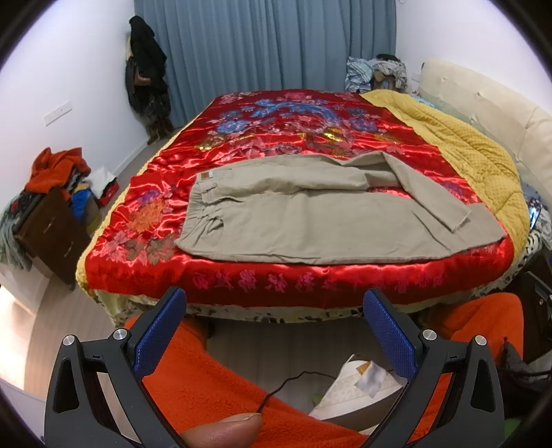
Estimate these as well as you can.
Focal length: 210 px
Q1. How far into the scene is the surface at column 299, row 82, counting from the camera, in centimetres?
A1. I'd estimate 225.7 centimetres.

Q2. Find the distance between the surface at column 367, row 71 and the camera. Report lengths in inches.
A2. About 75.0 inches from the camera.

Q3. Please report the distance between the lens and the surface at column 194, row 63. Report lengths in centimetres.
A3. Roughly 204.7 centimetres from the viewpoint.

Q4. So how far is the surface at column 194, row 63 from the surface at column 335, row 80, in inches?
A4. I'd say 73.9 inches.

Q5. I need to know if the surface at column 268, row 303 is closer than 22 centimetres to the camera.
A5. No

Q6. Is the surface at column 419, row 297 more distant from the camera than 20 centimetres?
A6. Yes

